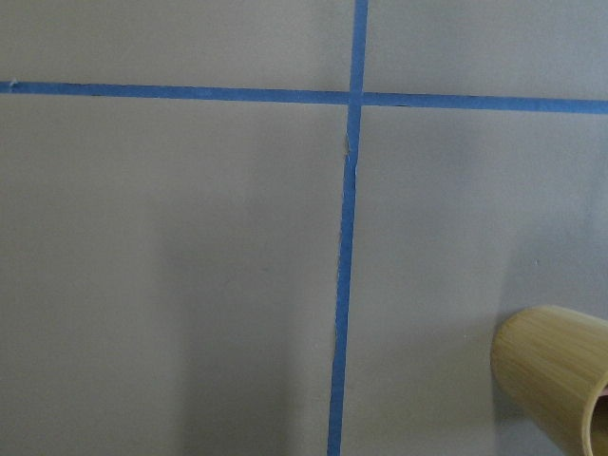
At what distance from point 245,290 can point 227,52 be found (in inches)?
7.50

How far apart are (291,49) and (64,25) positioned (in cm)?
19.1

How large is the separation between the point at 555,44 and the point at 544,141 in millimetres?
74

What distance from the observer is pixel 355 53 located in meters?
0.344

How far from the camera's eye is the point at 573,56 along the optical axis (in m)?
0.332

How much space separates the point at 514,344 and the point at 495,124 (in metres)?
0.162

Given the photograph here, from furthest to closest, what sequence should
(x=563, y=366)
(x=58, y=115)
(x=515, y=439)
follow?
(x=58, y=115) > (x=515, y=439) > (x=563, y=366)

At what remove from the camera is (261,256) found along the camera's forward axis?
348mm

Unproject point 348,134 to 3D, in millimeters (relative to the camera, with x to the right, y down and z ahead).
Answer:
(34, -72, 344)

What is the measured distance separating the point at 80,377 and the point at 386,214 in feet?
0.922

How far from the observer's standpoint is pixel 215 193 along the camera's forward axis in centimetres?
35.1

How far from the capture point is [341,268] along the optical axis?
344mm

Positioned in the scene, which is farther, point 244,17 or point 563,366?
point 244,17

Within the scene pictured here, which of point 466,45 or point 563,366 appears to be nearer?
point 563,366

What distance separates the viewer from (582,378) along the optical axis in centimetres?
21.9

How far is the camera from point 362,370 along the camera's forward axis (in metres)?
0.342

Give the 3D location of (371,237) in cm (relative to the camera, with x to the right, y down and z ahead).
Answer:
(5.2, 0.9, 34.2)

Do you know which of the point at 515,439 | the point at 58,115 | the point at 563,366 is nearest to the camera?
the point at 563,366

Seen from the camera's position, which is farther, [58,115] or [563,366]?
[58,115]

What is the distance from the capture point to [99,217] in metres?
0.358

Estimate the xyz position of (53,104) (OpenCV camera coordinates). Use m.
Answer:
(-0.208, -0.100, 0.362)

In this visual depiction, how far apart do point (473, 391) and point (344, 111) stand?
9.36 inches

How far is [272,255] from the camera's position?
13.69 inches
